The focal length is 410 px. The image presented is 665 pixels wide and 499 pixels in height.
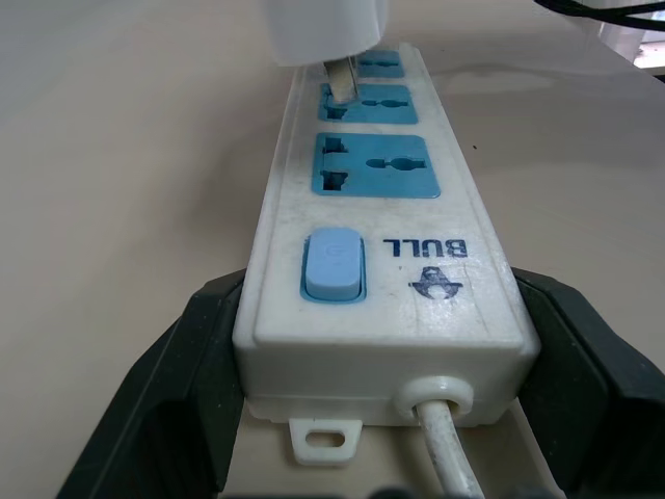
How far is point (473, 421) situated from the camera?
0.087m

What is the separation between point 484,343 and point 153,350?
0.056 meters

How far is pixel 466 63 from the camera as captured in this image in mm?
238

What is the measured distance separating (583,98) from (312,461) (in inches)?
8.31

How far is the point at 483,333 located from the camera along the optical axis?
0.073m

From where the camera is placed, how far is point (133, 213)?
15.5 centimetres

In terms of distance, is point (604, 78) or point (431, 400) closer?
point (431, 400)

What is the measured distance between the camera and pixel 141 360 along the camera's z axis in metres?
0.066

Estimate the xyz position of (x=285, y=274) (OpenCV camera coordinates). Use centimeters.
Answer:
(-0.9, 0.5, 8.2)

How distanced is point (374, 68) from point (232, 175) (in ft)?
0.248

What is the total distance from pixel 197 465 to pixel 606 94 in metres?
0.240

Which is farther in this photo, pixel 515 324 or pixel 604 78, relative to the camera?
pixel 604 78

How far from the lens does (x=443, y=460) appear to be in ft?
0.241

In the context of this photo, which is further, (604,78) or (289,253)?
(604,78)

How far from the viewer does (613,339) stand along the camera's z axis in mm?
65

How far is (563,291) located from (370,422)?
48mm

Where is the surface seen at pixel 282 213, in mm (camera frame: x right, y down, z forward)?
(-12, -9, 97)

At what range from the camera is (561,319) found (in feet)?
0.231

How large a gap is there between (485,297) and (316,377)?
3.6 centimetres

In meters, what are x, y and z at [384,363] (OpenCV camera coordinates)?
(0.010, 0.021, 0.075)

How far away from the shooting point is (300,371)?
0.253 ft
